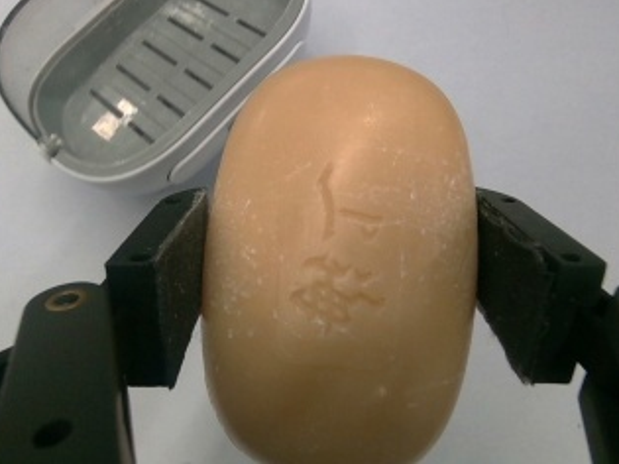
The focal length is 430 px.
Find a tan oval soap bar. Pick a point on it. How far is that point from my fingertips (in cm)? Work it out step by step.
Where the fingertips would meet: pixel (327, 209), depth ≈ 10.8 cm
Tan oval soap bar: pixel (340, 254), depth ≈ 7.8 cm
Ahead = object depth − fingertip depth = 7.8 − 10.8 = -3.0 cm
Right of the fingertips ≈ 0.1 cm
Down from the fingertips ≈ 0.9 cm
Distance = √(ahead² + right² + down²) = √((-3.0)² + 0.1² + 0.9²) = 3.1 cm
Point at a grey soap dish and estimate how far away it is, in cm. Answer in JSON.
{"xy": [130, 69], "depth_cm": 19.0}
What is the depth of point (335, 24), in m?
0.23
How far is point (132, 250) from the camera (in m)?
0.08
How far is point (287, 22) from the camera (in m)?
0.17
